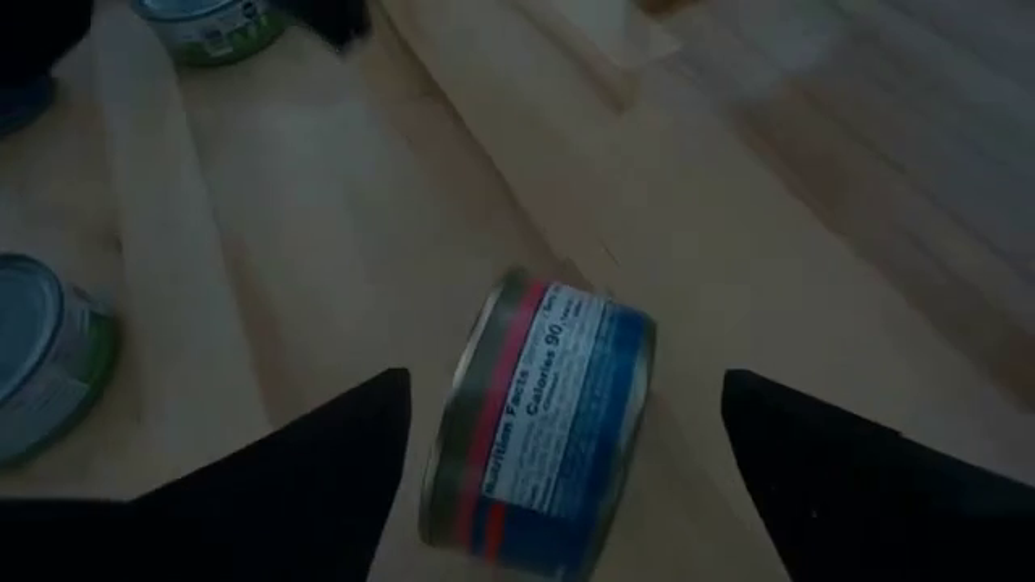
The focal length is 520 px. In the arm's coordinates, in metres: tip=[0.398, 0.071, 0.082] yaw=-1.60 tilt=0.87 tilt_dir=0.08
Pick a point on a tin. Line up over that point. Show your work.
Tin: pixel (537, 424)
Spot straight below the gripper: (573, 402)
Gap right in the image ≈ -0.009 m
Gap up in the image ≈ -0.004 m
Image right, in the arm's axes = (cos(yaw), sin(yaw)) = (cos(-1.60), sin(-1.60)) = (-0.029, -1.000)
Image up, in the arm's axes = (-sin(yaw), cos(yaw)) = (1.000, -0.029)
Move = gap right · image right + gap up · image up = -0.009 · (-0.029, -1.000) + (-0.004) · (1.000, -0.029) = (-0.004, 0.009) m
Goal = tip + move = (0.398, 0.071) + (-0.004, 0.009) = (0.394, 0.080) m
Distance to move = √((-0.004)² + 0.009²) = 0.010 m
Lined up before moving (within 0.02 m)? 0.010 < 0.02, so yes
